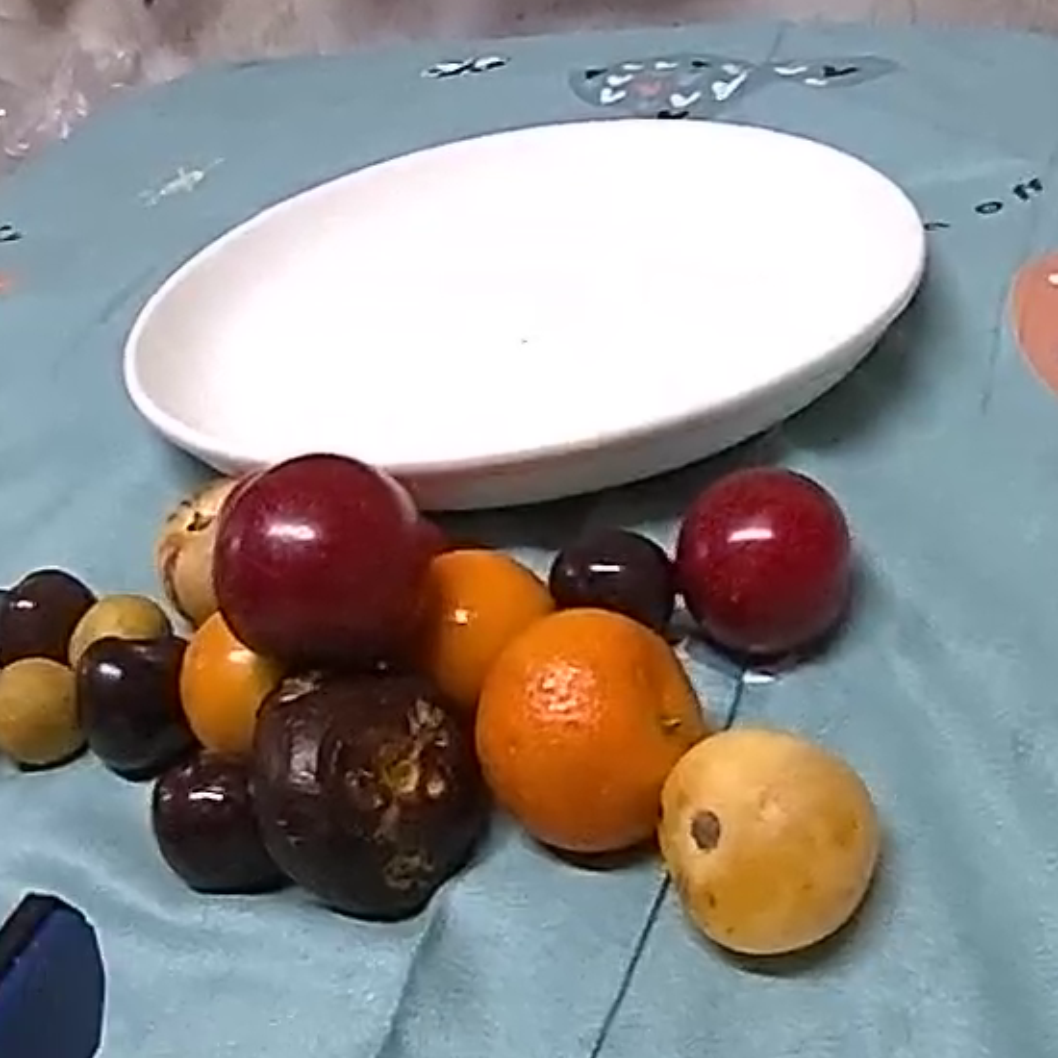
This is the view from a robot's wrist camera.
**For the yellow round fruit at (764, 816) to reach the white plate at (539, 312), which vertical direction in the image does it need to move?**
up

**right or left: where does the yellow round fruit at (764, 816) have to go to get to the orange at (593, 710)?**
left

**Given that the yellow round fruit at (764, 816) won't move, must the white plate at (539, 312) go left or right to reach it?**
right

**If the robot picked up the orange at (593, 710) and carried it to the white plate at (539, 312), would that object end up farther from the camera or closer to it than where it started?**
farther

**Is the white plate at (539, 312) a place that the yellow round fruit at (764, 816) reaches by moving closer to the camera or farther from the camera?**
farther

